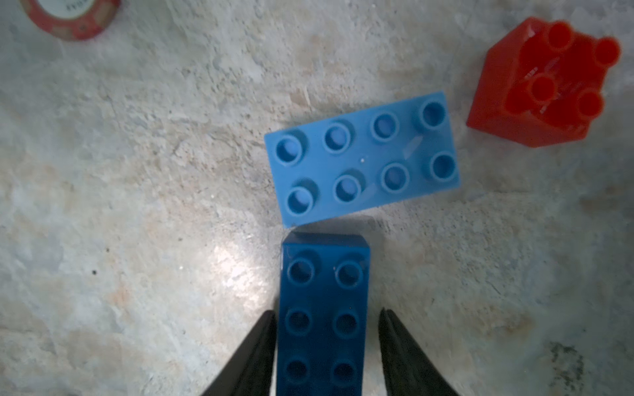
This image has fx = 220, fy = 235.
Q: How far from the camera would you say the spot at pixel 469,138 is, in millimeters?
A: 95 mm
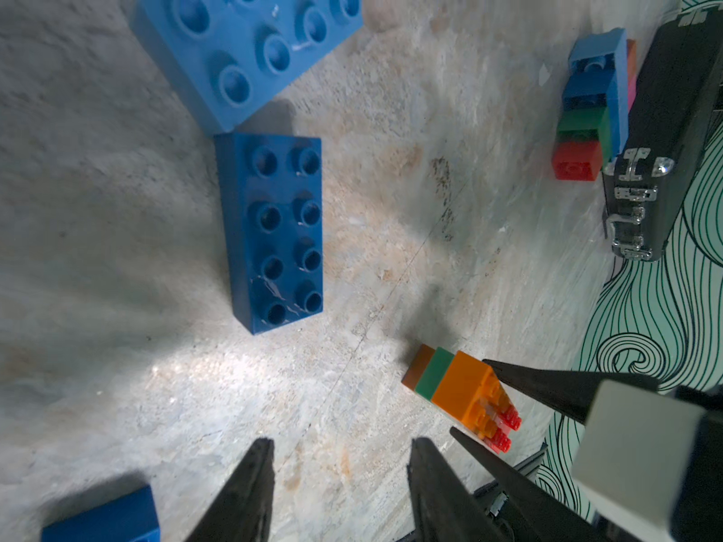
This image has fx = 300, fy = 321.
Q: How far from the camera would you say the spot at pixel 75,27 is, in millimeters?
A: 73 mm
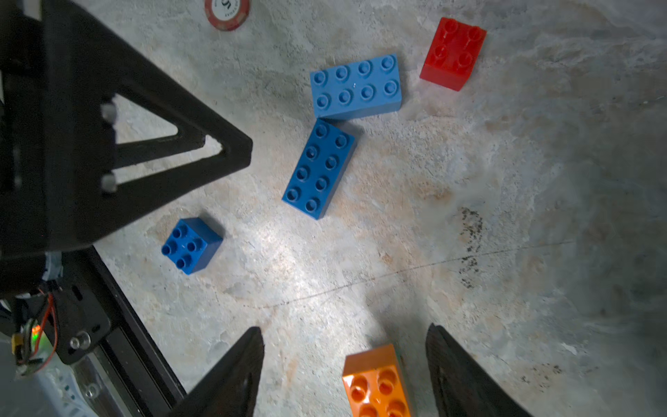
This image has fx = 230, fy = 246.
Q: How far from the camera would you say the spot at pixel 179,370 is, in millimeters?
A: 216 mm
